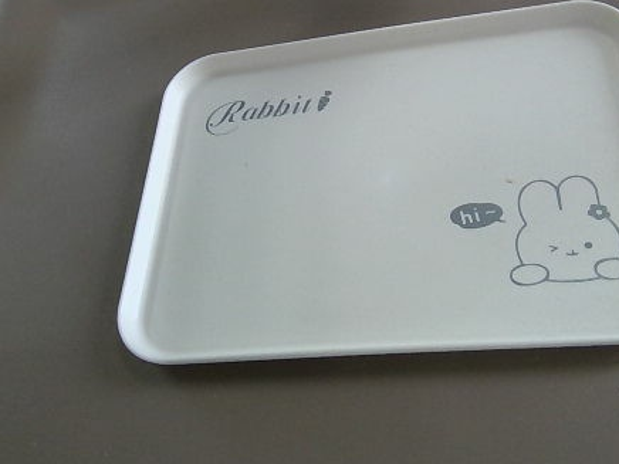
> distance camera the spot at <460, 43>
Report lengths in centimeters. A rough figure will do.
42 centimeters.
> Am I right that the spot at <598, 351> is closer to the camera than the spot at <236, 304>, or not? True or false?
True.
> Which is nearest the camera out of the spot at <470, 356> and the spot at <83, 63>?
The spot at <470, 356>.
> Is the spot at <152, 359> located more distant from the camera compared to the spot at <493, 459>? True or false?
True.
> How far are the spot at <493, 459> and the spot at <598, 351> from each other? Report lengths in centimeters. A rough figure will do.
7 centimeters.
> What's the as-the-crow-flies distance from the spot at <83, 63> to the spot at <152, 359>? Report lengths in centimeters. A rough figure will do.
27 centimeters.
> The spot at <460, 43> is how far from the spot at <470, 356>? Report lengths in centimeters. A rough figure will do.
21 centimeters.
